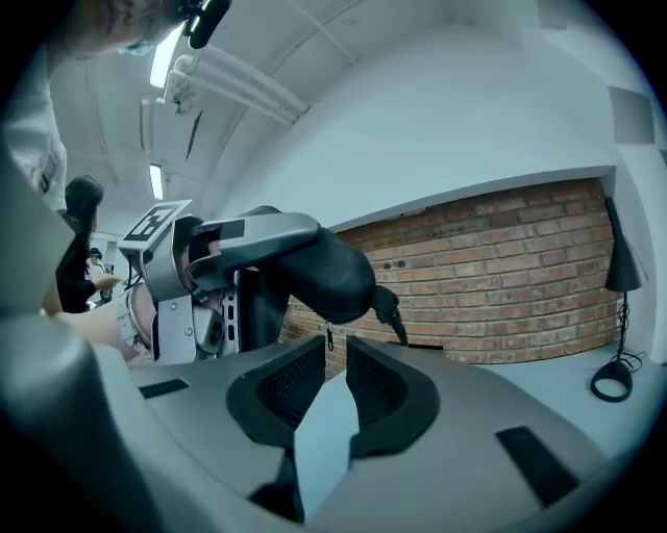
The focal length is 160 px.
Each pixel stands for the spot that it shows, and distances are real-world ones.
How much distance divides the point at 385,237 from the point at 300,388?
78.0 cm

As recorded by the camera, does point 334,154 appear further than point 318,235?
Yes

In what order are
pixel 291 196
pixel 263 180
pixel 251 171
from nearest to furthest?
1. pixel 291 196
2. pixel 263 180
3. pixel 251 171

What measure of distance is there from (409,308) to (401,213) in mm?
458

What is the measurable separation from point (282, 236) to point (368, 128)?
1.08 m

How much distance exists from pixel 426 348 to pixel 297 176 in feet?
4.75

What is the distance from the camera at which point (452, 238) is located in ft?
1.88

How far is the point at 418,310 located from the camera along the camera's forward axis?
2.083ft

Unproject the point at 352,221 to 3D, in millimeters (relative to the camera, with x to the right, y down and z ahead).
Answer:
(99, -212, 812)

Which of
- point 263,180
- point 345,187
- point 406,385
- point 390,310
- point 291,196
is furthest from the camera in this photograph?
point 263,180

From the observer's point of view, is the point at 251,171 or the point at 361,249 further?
the point at 251,171

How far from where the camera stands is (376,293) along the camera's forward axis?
13.2cm

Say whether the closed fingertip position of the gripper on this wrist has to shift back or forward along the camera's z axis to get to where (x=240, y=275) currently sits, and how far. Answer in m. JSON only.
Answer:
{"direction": "forward", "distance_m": 0.027}

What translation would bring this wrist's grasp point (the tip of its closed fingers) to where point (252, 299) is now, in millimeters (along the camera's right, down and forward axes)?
(-67, -18, 27)

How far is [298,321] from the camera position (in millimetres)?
1184

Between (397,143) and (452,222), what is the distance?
485 mm

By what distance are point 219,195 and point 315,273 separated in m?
3.88

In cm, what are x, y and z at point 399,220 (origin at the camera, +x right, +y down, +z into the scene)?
(32.6, -20.5, 73.6)

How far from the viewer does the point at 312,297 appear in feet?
0.41

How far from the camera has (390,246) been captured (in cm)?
75.6

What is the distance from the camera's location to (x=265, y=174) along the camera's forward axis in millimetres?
1659

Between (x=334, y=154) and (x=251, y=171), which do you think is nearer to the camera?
(x=334, y=154)

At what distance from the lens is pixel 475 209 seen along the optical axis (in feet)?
1.69

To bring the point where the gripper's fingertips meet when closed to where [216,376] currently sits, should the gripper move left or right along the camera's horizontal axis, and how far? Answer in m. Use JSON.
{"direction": "left", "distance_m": 0.046}

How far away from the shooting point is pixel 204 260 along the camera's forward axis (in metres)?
0.10

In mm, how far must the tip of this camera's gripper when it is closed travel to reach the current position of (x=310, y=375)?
29

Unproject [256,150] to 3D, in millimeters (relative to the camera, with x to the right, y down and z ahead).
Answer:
(-1156, -1670, 1941)
